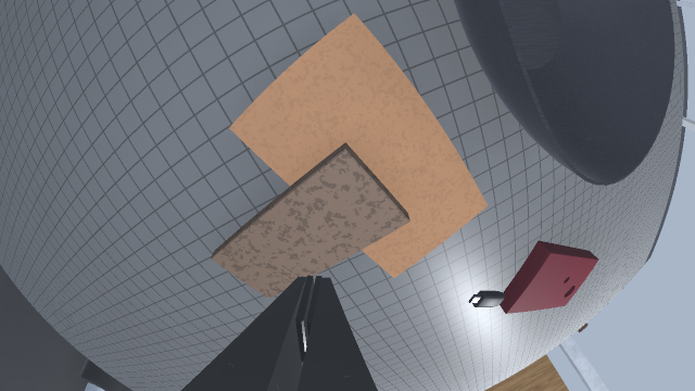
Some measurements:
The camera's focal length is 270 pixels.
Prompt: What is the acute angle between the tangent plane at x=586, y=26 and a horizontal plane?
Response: 46°

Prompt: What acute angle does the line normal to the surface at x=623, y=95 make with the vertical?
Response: 65°

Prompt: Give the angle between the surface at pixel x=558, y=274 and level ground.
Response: 0°

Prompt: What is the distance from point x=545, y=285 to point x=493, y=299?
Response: 5.0 centimetres

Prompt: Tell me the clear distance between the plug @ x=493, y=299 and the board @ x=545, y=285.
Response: 0.5 centimetres

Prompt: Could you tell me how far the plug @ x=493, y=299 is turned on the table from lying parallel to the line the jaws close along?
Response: 18°

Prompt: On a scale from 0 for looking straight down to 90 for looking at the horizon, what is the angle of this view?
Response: 27°

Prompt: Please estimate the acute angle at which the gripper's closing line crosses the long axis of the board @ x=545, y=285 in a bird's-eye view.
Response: 17°

